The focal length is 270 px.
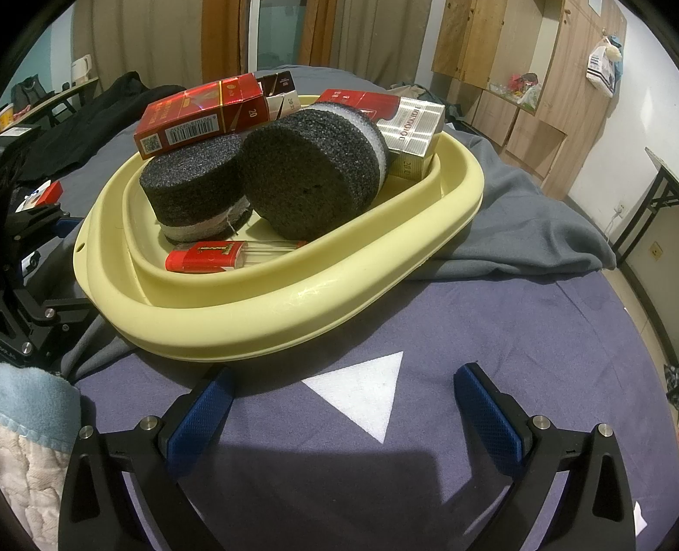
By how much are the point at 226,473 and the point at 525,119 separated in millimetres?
1941

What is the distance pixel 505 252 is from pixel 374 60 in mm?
1981

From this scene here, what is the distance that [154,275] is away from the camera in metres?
0.109

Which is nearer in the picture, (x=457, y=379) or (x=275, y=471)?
(x=275, y=471)

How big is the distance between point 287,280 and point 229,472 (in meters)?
0.095

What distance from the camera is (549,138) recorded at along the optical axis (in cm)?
108.9

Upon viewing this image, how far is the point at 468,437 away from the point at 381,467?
4.8 cm

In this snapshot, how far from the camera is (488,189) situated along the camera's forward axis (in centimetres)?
22.9

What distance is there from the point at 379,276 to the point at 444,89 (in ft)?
7.888

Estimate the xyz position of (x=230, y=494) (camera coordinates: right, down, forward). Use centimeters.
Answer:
(-5.0, 9.9, 8.7)

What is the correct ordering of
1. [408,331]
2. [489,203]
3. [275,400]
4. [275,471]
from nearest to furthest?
[275,471]
[275,400]
[408,331]
[489,203]

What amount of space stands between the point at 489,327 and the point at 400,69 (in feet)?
7.179

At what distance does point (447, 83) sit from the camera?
1.681m

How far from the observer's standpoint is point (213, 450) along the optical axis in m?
0.099

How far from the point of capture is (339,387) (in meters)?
0.128

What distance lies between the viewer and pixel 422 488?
9.5 centimetres

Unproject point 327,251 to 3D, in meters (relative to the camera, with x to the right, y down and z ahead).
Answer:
(-0.005, -0.010, 0.116)

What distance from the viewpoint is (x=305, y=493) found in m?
0.093

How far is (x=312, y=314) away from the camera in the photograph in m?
0.090

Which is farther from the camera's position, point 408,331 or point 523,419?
point 408,331

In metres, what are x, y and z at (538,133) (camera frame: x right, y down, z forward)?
(1.192, -0.867, 1.141)

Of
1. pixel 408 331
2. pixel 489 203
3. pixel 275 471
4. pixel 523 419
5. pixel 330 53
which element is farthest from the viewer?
pixel 330 53

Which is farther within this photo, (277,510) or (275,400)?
(275,400)
